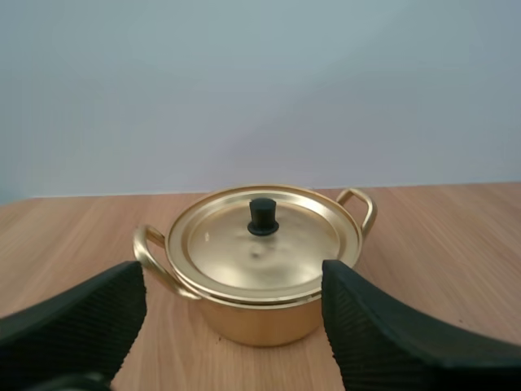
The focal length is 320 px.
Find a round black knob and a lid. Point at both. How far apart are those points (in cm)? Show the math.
Round black knob: at (263, 224), depth: about 26.9 cm
Lid: at (252, 244), depth: about 25.9 cm
Difference across the image: about 1.8 cm
Depth difference = 26.9 - 25.9 = 1.0 cm
Total distance = sqrt(difference across the image^2 + depth difference^2) = sqrt(1.8^2 + 1.0^2) = 2.1 cm
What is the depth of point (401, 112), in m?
0.461
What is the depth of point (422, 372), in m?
0.054
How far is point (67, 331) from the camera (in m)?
0.076
